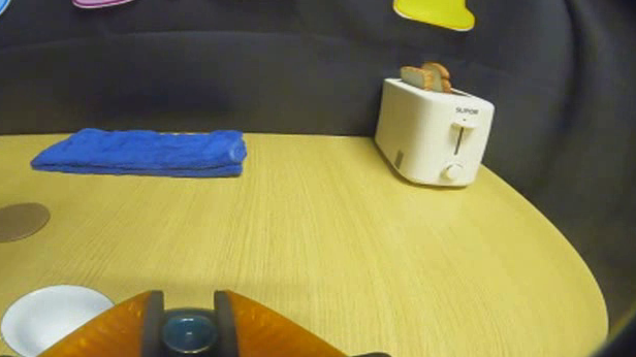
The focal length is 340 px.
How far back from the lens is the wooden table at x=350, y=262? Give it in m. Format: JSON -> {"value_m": 0.341}
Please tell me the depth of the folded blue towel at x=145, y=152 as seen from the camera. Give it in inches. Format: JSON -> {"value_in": 18.9}
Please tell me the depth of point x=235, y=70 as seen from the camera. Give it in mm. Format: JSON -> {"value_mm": 566}
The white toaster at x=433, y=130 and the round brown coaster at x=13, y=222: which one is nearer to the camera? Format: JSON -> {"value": "round brown coaster"}
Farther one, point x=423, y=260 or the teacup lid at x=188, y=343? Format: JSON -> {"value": "point x=423, y=260"}
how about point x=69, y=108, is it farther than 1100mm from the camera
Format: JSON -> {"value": false}
